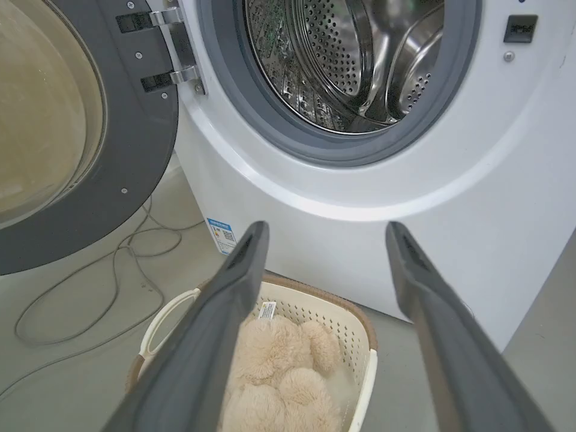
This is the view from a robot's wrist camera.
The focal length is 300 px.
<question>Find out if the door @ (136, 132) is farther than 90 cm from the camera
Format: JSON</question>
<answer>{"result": false}</answer>
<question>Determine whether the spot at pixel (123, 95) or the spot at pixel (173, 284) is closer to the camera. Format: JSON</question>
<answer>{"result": "spot at pixel (123, 95)"}</answer>
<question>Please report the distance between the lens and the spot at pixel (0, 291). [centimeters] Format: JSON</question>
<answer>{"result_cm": 81.9}</answer>
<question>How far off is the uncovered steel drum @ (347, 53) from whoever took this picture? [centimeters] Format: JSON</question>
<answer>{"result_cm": 66.7}</answer>
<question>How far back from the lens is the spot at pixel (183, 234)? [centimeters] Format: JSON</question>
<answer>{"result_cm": 88.5}</answer>
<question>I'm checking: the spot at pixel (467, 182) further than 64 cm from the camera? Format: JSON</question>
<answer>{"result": false}</answer>
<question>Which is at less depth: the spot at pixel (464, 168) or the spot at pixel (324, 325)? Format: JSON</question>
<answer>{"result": "spot at pixel (464, 168)"}</answer>
